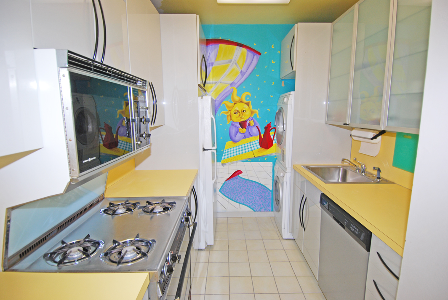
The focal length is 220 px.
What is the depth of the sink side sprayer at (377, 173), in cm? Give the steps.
Edge pixels: (374, 166), (379, 180)
Physical span ≈ 11.8 cm
Span in pixels = √((379 - 374)² + (180 - 166)²) = 15 px
Distance = focal length × physical span / span in pixels = 220 × 11.8 / 15 = 173.1 cm
